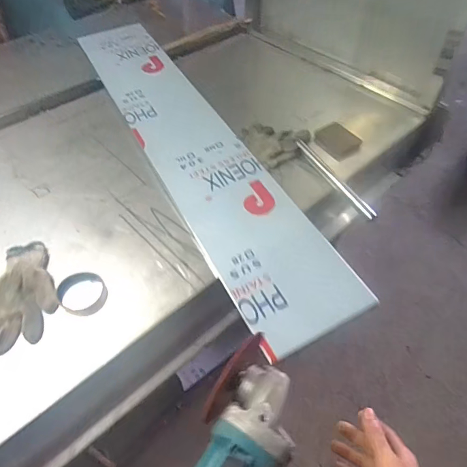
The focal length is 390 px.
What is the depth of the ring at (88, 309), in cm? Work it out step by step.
Opposite edges: (57, 294), (107, 294)
Actual size ≈ 9.2 cm
Size in pixels = 107 − 57 = 50 px
Depth = focal length × actual size / size in pixels = 390 × 9.2 / 50 = 71.8 cm
